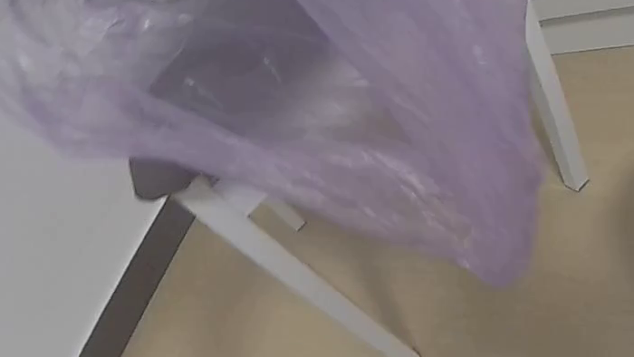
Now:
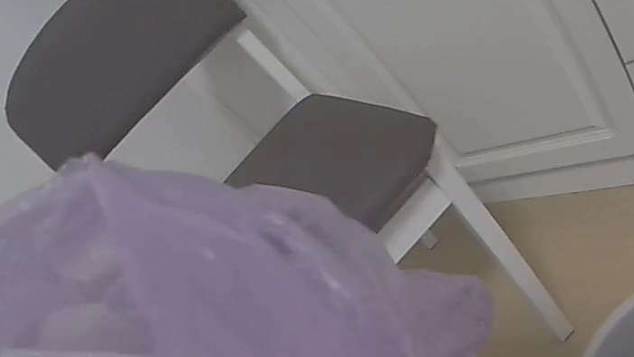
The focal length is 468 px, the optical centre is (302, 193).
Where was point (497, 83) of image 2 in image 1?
out of view
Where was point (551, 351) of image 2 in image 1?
[566, 199]
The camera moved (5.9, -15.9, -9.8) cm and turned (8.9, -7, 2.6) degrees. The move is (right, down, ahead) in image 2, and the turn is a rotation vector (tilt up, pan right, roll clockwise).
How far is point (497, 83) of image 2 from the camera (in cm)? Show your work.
Same point in image 1: out of view, so can't triangulate
Depth by eye ≈ 66.0 cm
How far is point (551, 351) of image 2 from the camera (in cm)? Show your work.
Same point in image 1: (566, 199)
Lens distortion: too large to triangulate
Depth by eye ≈ 63.3 cm
